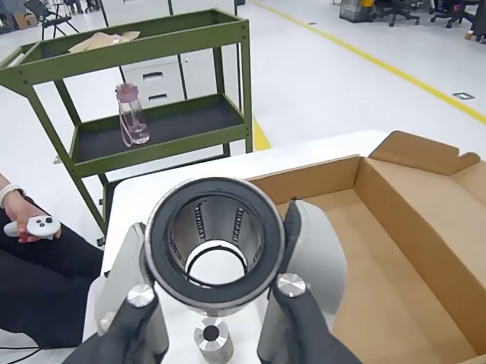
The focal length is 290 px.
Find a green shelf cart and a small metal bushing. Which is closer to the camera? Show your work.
Green shelf cart: at (207, 121), depth ≈ 112.2 cm
Small metal bushing: at (212, 333), depth ≈ 30.3 cm
Compare the depths: 30.3 < 112.2
Closer: small metal bushing
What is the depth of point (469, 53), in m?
2.422
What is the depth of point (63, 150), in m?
0.859
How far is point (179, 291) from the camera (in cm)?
10.0
